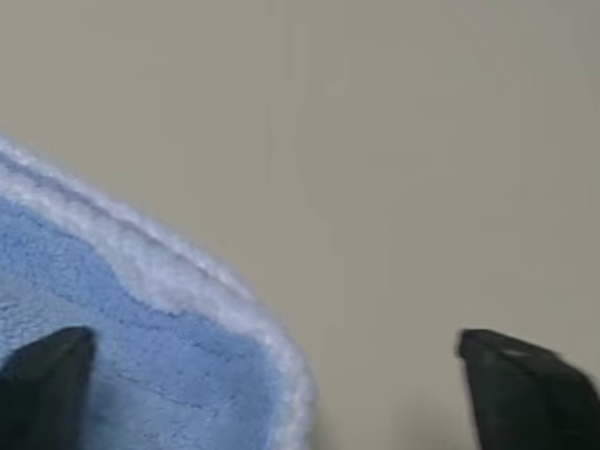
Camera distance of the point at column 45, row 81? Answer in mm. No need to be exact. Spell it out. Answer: Two hundred four millimetres.
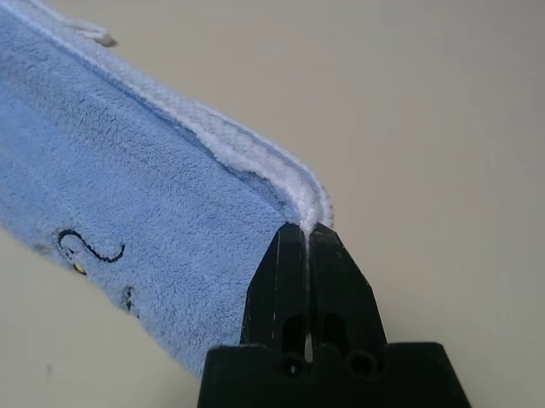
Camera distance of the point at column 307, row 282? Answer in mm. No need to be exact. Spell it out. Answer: Ninety-four millimetres.
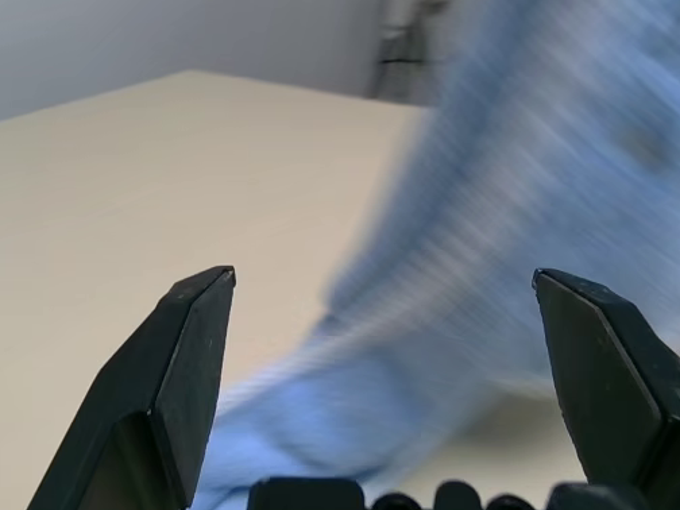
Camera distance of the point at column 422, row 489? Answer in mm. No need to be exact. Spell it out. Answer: Two hundred sixty-seven millimetres.
